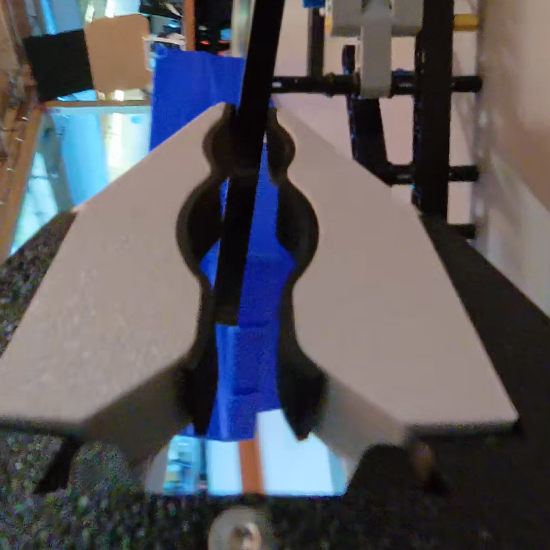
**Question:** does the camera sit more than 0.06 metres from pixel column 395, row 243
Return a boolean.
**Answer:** True

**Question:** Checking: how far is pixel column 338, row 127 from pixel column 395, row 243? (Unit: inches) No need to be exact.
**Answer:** Around 8 inches.

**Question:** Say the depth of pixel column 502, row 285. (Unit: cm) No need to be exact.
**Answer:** Looks like 9 centimetres.

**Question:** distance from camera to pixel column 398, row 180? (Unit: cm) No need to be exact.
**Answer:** It's 14 centimetres away.

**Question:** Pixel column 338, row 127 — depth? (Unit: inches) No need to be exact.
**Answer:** It's 11 inches away.

